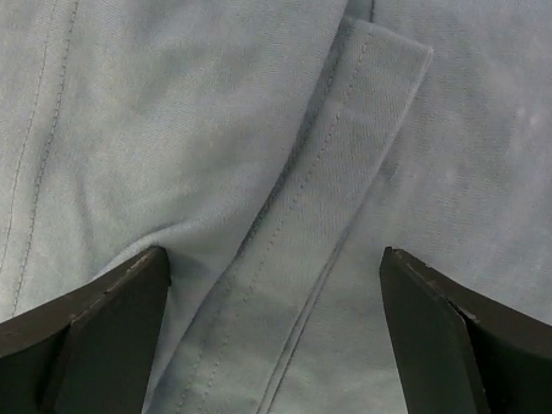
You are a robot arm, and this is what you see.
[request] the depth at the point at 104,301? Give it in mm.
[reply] 99mm.
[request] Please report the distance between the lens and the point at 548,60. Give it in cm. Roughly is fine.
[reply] 15cm.
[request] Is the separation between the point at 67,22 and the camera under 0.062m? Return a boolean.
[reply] False
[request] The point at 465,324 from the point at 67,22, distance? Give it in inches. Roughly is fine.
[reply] 5in.
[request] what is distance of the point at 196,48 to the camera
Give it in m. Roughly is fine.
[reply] 0.14m.
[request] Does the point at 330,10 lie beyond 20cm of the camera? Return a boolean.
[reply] False
